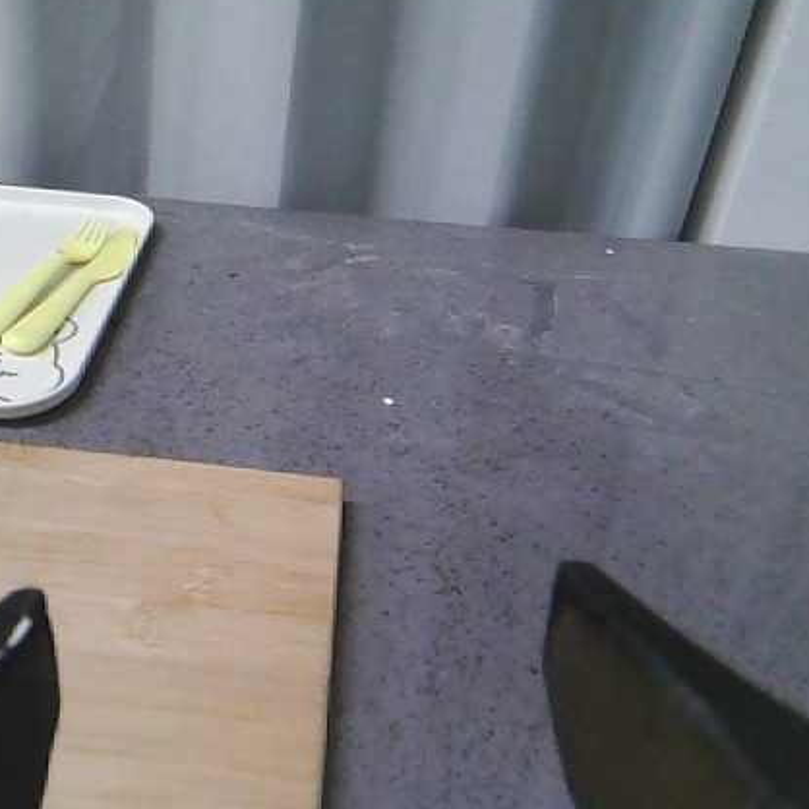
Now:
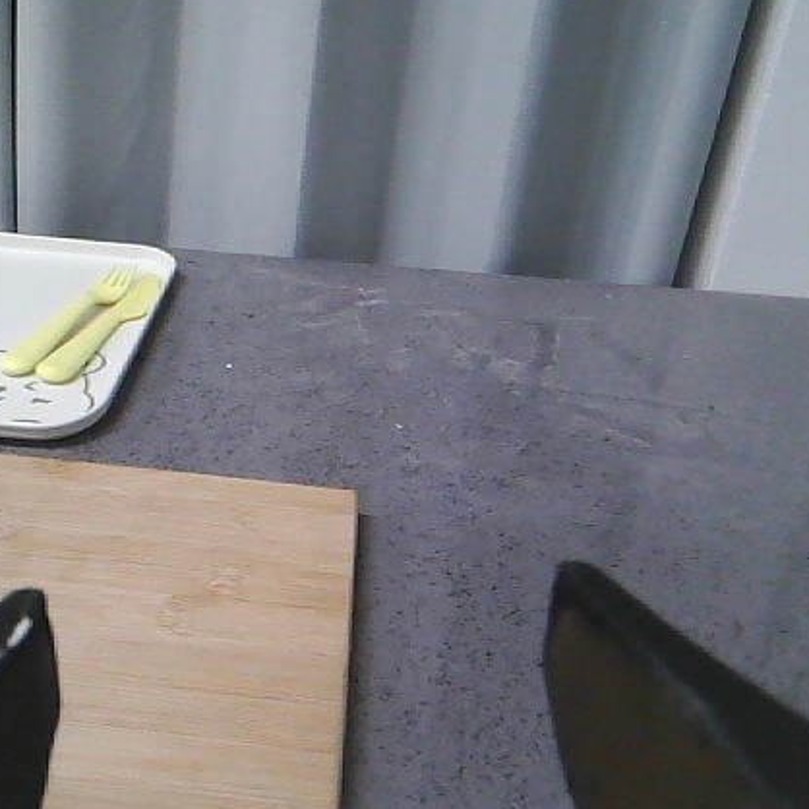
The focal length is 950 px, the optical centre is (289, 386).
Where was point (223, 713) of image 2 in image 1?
[195, 737]
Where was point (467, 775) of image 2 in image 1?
[455, 799]
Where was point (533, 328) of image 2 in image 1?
[531, 288]
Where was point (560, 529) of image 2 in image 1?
[556, 516]
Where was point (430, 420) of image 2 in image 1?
[421, 394]
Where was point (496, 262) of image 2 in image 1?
[495, 212]
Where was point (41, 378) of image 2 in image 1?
[8, 348]
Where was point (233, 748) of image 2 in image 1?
[205, 777]
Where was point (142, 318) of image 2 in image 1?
[117, 278]
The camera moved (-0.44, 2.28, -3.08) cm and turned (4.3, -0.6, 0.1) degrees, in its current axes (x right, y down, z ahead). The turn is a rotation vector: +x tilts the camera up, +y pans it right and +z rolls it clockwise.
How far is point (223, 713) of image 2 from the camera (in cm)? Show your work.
Same point in image 1: (195, 737)
Lens distortion: small
Without the rotation = (195, 737) rotated by (-4.3, 0.6, -0.1) degrees = (203, 820)
Disparity in y = 820 − 713 = 107 px
Pixels from centre = 820 − 386 = 434 px
Depth = (focal length × move down − pixels from centre × move ahead) ÷ disparity = (950 × 2.28 − 434 × (-3.08)) ÷ 107 = (2166 − (-1336.72)) ÷ 107 = 3502.72 ÷ 107 = 32.7 cm
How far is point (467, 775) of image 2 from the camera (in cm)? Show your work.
Same point in image 1: (455, 799)
Lens distortion: small
Without the rotation = (455, 799) rotated by (-4.3, 0.6, -0.1) degrees = (472, 887)
Disparity in y = 887 − 775 = 112 px
Pixels from centre = 887 − 386 = 501 px
Depth = (focal length × move down − pixels from centre × move ahead) ÷ disparity = (950 × 2.28 − 501 × (-3.08)) ÷ 112 = (2166 − (-1543.08)) ÷ 112 = 3709.08 ÷ 112 = 33.1 cm
